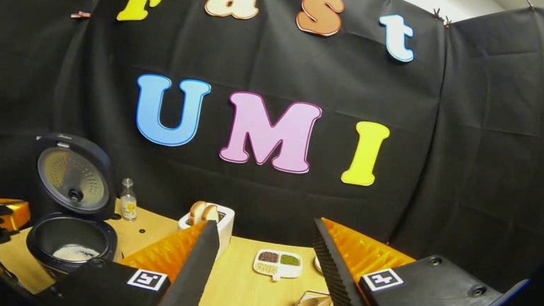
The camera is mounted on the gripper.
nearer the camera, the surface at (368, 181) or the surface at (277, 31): the surface at (277, 31)
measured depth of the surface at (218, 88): 83.3 centimetres
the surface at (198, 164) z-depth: 88.2 centimetres
